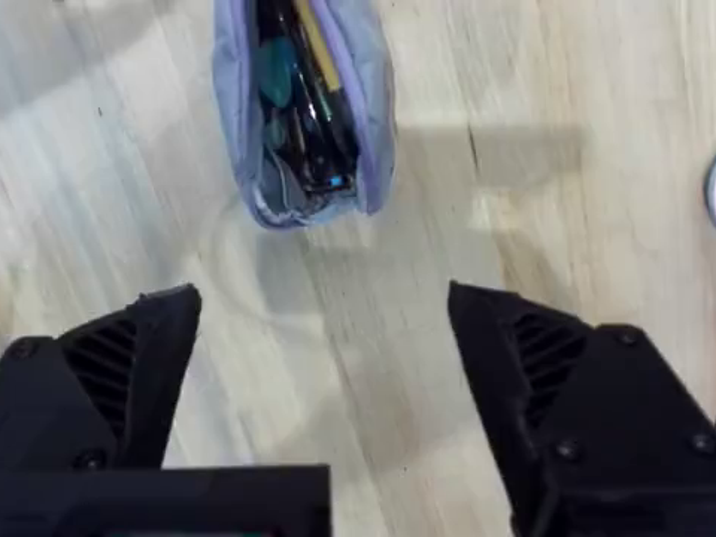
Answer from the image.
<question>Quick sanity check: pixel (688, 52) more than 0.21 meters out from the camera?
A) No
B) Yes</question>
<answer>B</answer>
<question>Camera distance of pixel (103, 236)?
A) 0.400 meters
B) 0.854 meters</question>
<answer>A</answer>
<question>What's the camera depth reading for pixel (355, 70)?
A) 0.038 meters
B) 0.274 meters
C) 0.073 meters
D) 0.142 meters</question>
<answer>B</answer>
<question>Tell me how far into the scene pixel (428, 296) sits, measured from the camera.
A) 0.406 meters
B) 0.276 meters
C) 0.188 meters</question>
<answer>A</answer>
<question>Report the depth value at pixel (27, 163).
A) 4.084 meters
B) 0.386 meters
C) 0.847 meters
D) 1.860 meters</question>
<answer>B</answer>
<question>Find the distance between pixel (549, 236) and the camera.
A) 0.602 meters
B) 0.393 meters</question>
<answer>B</answer>
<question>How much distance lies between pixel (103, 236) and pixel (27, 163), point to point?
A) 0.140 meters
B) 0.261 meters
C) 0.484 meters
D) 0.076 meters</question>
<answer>D</answer>
